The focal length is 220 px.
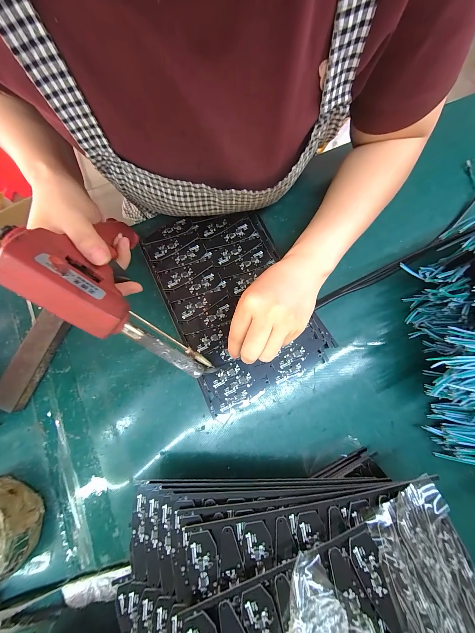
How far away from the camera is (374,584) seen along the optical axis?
0.531 feet

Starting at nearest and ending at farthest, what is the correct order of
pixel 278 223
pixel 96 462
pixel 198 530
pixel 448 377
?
pixel 198 530 → pixel 448 377 → pixel 96 462 → pixel 278 223

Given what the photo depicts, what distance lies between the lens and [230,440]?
242mm

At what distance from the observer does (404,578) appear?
0.16 m

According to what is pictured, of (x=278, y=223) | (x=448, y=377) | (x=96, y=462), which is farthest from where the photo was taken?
(x=278, y=223)

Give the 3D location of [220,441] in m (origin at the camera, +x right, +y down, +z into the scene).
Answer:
(-0.018, 0.138, 0.242)

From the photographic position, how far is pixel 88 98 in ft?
0.52

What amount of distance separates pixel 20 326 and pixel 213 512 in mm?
302

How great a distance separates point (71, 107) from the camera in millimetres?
160

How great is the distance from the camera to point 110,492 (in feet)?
0.75

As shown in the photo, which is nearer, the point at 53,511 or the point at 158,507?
the point at 158,507

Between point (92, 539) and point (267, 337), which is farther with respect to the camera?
point (92, 539)

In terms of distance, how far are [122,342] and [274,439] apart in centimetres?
21.0

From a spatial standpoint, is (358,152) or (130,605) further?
(358,152)

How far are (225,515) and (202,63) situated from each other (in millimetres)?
331

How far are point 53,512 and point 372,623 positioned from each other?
0.961ft

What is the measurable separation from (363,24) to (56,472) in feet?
1.50

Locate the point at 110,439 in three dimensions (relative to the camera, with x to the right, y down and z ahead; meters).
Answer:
(-0.138, 0.135, 0.239)

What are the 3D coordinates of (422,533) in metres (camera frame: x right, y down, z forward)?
(0.143, 0.168, 0.170)

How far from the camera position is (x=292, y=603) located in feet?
0.51

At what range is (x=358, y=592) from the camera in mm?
161

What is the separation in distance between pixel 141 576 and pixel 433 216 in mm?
509

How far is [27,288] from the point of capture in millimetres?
144
